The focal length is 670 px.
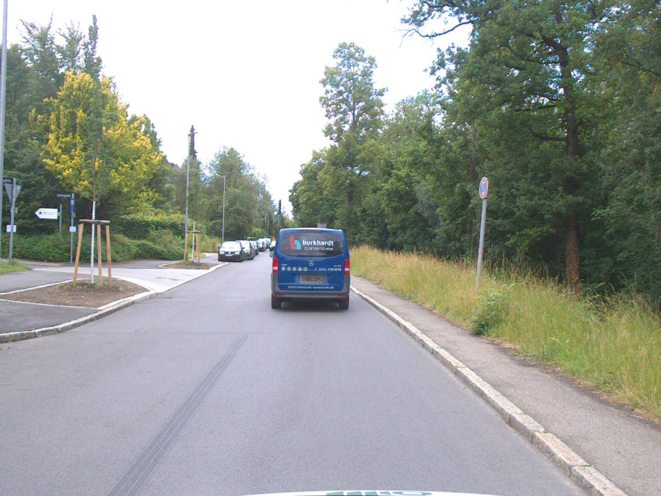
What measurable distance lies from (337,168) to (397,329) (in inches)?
2171

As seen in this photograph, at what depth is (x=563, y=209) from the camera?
84.3ft

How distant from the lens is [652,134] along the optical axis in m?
19.0

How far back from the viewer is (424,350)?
34.6ft

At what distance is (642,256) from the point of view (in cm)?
2222

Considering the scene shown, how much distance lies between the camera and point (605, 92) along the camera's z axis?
27.8 metres

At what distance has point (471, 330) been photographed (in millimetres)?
12454

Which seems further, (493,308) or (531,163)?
(531,163)

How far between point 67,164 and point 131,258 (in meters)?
7.66

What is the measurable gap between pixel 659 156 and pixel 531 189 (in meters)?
8.06

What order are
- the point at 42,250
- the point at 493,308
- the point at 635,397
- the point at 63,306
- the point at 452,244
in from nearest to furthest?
the point at 635,397
the point at 493,308
the point at 63,306
the point at 42,250
the point at 452,244

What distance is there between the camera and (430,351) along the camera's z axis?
33.2ft

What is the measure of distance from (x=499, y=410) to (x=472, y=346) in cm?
427

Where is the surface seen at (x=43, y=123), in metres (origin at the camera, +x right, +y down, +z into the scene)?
(-14.46, -5.95, 33.85)

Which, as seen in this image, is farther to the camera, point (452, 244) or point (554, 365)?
point (452, 244)

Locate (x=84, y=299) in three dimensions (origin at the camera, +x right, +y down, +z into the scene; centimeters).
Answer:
(-644, 127, 1760)

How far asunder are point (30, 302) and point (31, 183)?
17026 millimetres

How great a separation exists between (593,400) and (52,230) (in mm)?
30329

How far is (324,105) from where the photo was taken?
217ft

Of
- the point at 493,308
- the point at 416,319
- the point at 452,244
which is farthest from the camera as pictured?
the point at 452,244

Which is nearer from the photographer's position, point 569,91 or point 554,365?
point 554,365

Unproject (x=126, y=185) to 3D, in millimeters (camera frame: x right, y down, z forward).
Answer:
(-10403, -3032, 34208)

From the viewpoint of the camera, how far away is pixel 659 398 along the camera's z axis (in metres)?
6.46
